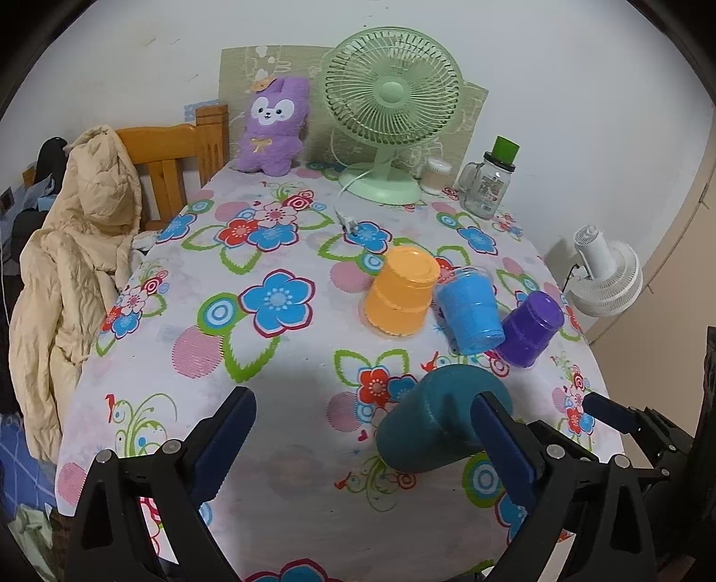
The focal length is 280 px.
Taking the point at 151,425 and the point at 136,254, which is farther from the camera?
the point at 136,254

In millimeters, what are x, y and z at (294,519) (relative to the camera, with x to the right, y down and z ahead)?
(-51, 159, 164)

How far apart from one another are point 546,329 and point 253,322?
312 millimetres

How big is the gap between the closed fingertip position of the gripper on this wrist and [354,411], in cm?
11.6

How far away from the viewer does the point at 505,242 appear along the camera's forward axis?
50.2cm

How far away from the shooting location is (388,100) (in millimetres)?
309

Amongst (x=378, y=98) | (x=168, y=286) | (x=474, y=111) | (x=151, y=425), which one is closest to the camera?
(x=151, y=425)

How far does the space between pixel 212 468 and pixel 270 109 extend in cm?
57.7

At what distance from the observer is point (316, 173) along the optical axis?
0.53 metres

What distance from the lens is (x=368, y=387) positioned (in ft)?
0.83

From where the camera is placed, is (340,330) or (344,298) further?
(344,298)

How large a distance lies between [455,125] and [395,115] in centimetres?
28.2

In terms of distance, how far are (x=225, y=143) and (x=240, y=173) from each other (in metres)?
0.10

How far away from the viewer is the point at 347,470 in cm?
19.9

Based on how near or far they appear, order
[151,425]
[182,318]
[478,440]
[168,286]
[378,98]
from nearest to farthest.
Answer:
[478,440] < [151,425] < [182,318] < [168,286] < [378,98]

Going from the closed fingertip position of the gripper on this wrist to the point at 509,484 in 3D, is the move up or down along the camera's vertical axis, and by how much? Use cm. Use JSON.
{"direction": "down", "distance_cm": 2.2}

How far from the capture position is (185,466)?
0.06 m

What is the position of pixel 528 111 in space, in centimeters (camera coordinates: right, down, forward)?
(41.5, -49.8, 44.8)

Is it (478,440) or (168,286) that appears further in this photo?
(168,286)

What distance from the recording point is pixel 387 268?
0.817ft

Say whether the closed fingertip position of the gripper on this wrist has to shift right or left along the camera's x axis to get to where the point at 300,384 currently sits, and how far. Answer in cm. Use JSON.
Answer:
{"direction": "left", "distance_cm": 5.5}

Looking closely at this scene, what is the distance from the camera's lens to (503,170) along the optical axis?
0.45 m

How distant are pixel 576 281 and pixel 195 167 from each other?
113.6 centimetres

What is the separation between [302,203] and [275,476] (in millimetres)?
408

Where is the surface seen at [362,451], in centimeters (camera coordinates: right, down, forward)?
(0.1, 11.7, 21.1)

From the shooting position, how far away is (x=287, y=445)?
0.667ft

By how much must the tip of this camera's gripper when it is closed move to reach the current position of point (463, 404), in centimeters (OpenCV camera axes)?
(5.6, 1.5, 0.6)
